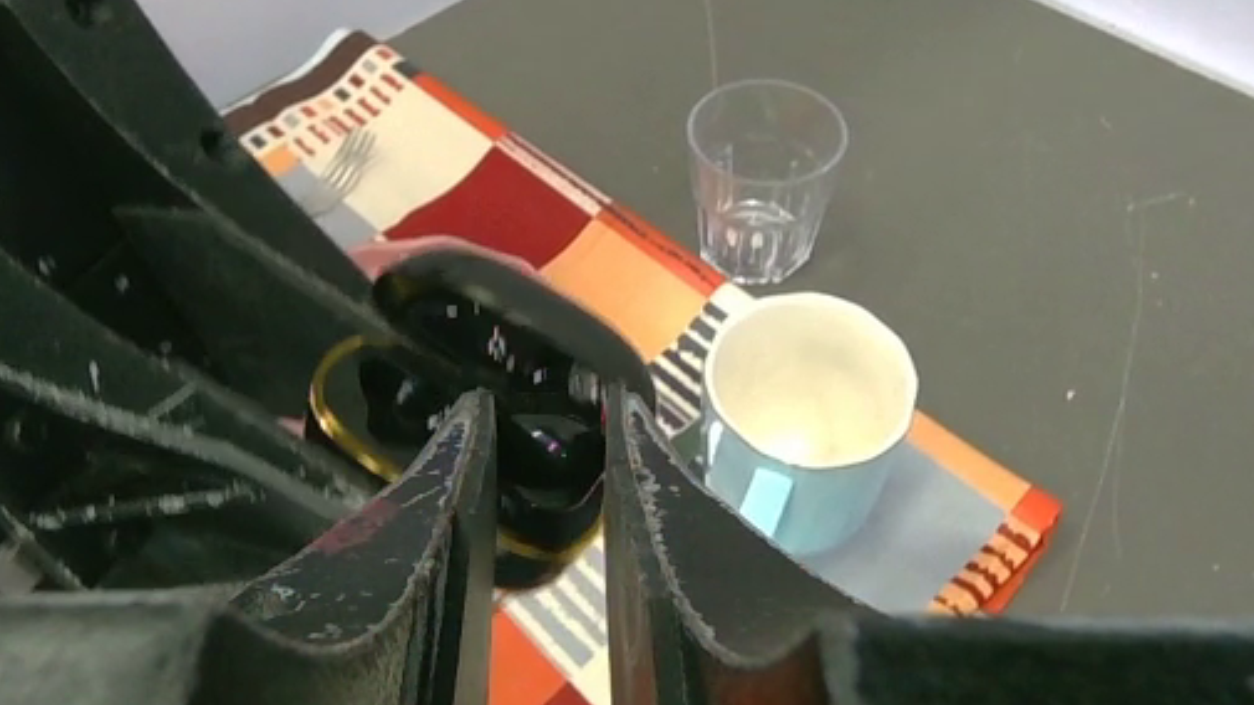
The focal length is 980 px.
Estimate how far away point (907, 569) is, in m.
0.436
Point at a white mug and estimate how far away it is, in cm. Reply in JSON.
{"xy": [810, 381], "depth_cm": 42.2}
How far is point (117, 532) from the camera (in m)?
0.179
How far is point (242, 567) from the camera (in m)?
0.178
